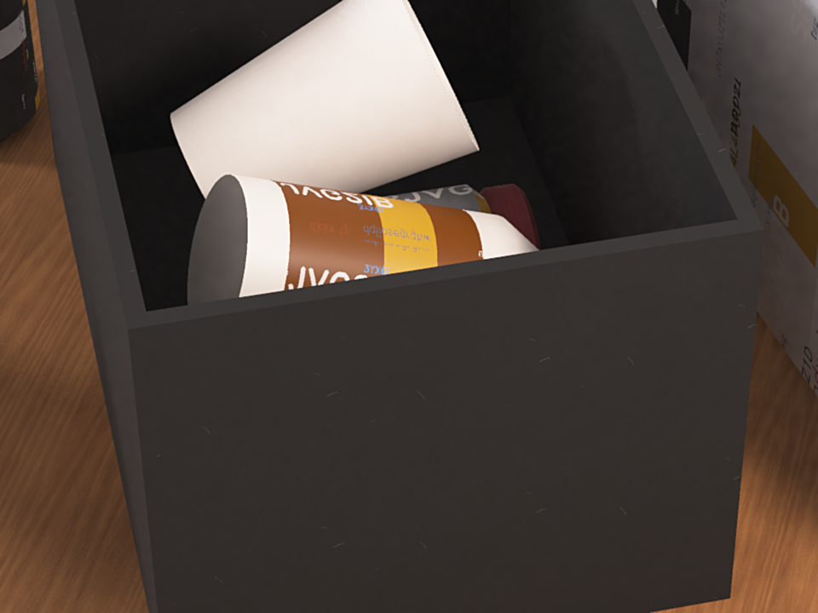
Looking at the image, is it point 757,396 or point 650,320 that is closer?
point 650,320

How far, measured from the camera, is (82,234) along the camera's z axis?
1.055 metres

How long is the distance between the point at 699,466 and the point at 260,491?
0.150 meters

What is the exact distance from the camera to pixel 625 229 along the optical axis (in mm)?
1044

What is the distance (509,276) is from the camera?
0.880 m

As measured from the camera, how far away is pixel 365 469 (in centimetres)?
92.2

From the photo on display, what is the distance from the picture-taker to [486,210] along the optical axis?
1070mm

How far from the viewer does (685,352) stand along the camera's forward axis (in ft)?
3.016

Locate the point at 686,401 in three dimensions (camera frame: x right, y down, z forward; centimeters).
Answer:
(9.1, 3.1, 93.4)

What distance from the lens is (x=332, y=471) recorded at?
36.19 inches

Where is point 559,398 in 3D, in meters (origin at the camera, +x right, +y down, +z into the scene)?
(0.048, 0.029, 0.920)

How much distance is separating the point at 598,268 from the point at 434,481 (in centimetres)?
9.7

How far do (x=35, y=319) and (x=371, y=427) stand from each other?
0.819ft

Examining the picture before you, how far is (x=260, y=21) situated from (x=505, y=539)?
11.62 inches

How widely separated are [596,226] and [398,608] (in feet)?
0.641

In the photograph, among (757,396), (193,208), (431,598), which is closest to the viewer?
(431,598)

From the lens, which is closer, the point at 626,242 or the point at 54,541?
the point at 626,242

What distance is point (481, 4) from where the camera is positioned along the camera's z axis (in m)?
1.180

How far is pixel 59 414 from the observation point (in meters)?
1.078

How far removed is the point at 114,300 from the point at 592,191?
0.247 m

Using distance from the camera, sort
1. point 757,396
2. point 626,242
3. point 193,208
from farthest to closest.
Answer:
1. point 193,208
2. point 757,396
3. point 626,242

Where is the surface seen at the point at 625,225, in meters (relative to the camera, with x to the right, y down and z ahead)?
(0.079, -0.030, 1.045)
